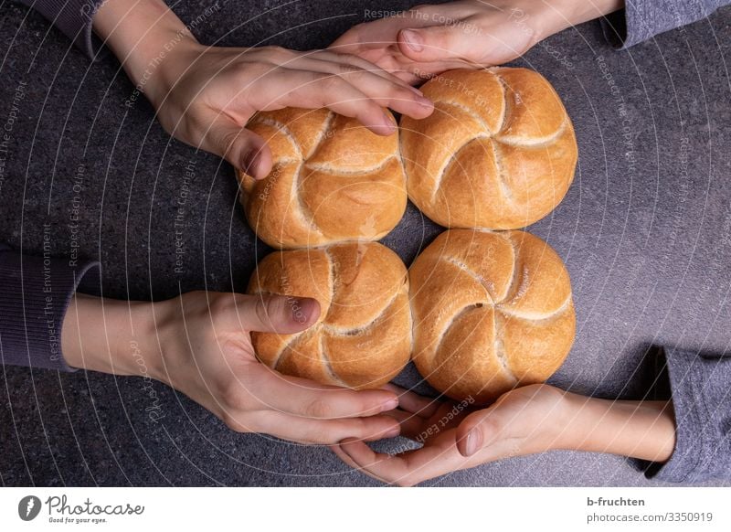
**Question:** will need to grip the golden brown bread roll at (489, 150), how wide is it
Answer in m. Return JSON.
**Answer:** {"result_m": 0.097}

**Question:** Please report the distance between the lens and the golden brown bread roll at (489, 150). Answer in m. Return JSON.
**Answer:** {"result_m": 0.398}

